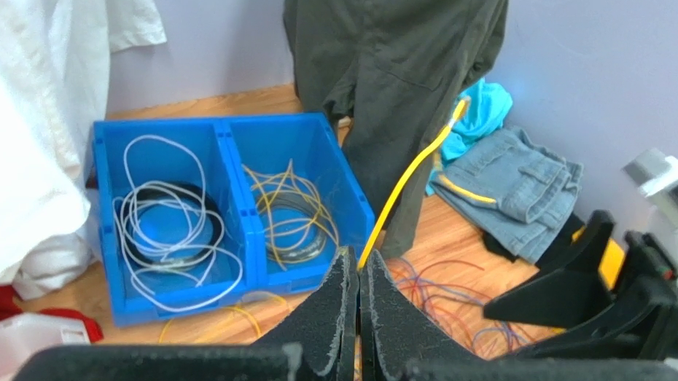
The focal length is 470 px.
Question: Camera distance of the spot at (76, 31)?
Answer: 565 mm.

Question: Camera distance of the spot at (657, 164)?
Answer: 281 mm.

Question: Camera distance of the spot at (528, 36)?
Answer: 849 mm.

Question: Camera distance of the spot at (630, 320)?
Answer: 260 mm.

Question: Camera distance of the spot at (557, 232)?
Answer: 760 mm.

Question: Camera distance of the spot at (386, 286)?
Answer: 107 mm.

